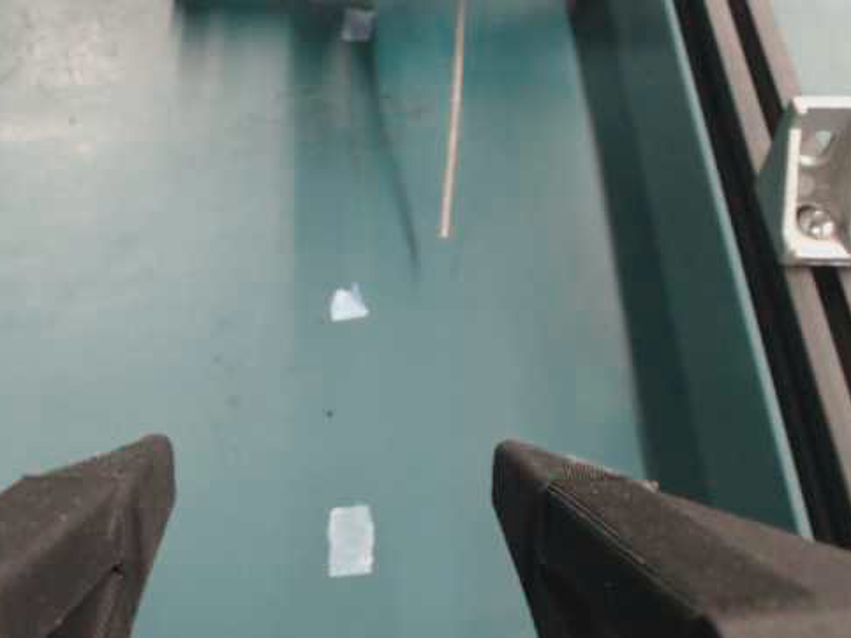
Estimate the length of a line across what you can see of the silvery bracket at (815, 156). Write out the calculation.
Actual size ≈ 3.8 cm
Opposite edges: (808, 265), (819, 96)
Size in pixels = √((819 - 808)² + (265 - 96)²) = 169 px
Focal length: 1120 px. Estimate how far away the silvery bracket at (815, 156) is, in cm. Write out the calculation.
Distance = focal length × actual size / size in pixels = 1120 × 3.8 / 169 = 25.2 cm
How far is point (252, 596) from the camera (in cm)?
24.8
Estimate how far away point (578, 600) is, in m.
0.137
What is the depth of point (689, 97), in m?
0.352
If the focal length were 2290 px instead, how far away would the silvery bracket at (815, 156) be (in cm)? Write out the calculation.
Distance = focal length × actual size / size in pixels = 2290 × 3.8 / 169 = 51.5 cm
